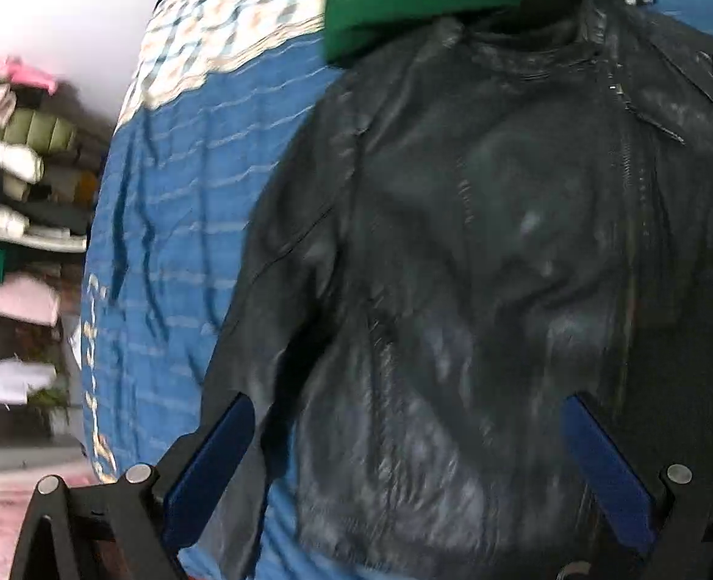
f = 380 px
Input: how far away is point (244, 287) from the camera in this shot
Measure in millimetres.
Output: 297 mm.
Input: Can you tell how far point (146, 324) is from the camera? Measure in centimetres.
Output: 44.5 cm.
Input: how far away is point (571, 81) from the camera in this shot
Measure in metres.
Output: 0.201 m.
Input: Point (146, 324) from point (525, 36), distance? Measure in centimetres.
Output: 52.4 cm.
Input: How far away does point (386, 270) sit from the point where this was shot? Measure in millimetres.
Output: 255 mm.
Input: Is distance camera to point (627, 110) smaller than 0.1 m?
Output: No.
